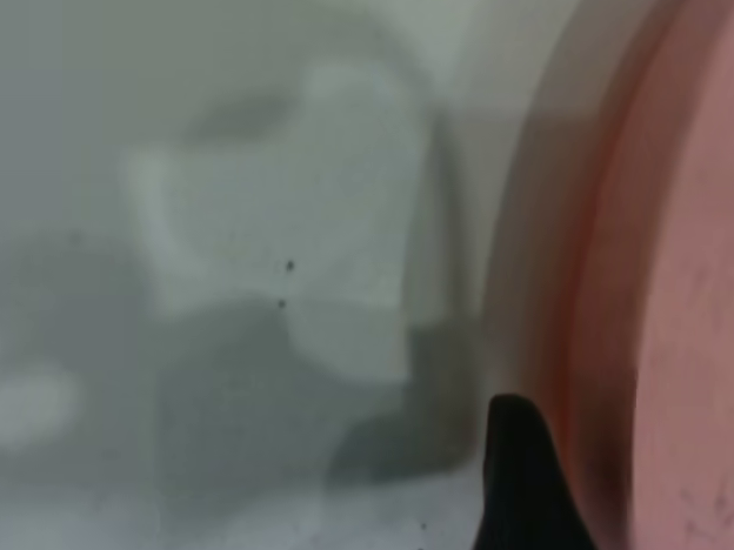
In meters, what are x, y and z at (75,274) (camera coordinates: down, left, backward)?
(0.000, 0.036, -0.091)

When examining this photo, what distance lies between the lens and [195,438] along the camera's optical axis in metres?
0.104

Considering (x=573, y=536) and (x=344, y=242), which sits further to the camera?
(x=344, y=242)

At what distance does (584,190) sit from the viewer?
5.17 inches

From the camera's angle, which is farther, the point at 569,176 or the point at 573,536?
the point at 569,176

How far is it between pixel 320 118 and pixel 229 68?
1.5 centimetres

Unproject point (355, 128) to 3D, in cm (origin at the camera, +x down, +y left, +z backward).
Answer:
(-2.2, 0.2, -10.9)

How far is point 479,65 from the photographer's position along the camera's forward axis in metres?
0.120

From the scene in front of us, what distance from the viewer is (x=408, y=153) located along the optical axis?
11.5cm

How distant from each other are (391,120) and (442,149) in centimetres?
1.1

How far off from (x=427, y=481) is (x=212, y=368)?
0.160 ft

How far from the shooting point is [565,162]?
13.2 centimetres

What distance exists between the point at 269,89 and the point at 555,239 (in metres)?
0.060

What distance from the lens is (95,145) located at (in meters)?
0.090

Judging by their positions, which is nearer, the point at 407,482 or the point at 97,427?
the point at 97,427

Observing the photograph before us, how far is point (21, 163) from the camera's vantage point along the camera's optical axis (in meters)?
0.086

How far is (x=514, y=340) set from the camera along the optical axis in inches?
5.20

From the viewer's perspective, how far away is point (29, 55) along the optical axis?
84mm

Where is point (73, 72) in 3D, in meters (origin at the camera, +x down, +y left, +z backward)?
(-0.024, 0.035, -0.087)

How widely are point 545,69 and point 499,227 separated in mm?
29
